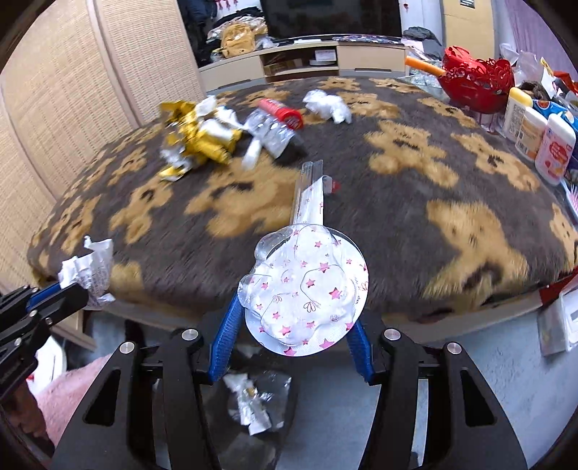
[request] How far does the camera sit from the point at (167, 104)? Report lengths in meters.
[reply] About 0.186m.
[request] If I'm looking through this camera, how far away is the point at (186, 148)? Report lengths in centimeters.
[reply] About 21.0cm.
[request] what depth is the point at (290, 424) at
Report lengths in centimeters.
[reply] About 33.5cm.
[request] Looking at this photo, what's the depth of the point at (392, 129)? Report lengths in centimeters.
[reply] About 22.5cm.
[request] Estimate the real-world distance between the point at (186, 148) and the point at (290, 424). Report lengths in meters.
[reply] About 0.507m.
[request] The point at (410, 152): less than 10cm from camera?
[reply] No.
